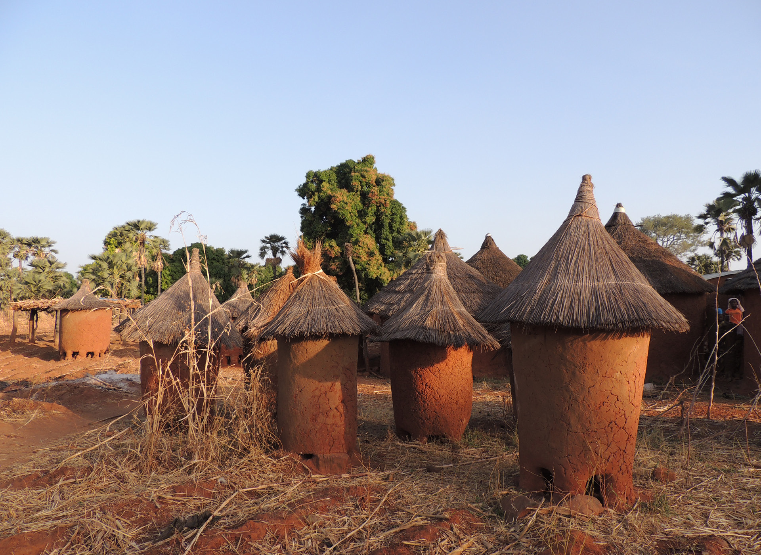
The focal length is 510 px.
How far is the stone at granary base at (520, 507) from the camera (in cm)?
406.6
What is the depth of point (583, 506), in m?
3.979
